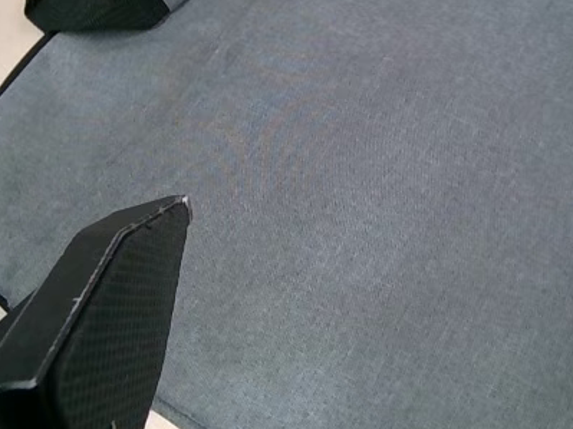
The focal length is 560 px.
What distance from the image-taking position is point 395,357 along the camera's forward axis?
198 mm

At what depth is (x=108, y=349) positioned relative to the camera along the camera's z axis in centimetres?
7.3

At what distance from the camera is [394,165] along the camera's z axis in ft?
0.734

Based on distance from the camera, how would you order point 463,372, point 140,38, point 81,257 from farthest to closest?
point 140,38
point 463,372
point 81,257

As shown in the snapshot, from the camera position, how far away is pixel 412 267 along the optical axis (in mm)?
208

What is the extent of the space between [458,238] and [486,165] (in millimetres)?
33

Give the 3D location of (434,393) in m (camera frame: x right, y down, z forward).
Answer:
(0.050, 0.060, 0.192)

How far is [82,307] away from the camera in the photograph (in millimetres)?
68

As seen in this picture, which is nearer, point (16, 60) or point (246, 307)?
point (246, 307)

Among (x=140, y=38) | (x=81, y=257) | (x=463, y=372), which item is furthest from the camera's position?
(x=140, y=38)

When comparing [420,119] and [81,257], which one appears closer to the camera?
[81,257]

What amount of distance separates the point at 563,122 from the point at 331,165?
0.319 feet

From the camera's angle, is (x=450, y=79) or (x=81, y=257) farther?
(x=450, y=79)

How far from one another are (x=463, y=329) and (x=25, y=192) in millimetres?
184

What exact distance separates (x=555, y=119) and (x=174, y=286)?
0.605ft

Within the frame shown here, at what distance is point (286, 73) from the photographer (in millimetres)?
248

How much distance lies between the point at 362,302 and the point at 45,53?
19.1cm

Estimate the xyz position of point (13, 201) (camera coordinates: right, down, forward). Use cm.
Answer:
(-11.3, -0.6, 24.4)

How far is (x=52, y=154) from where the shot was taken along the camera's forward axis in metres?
0.249

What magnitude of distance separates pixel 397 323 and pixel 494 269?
41mm

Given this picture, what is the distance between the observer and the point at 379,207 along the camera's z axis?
218mm

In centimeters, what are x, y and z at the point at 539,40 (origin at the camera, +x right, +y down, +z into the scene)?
(11.2, -7.7, 23.7)

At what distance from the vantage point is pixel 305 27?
0.842 ft
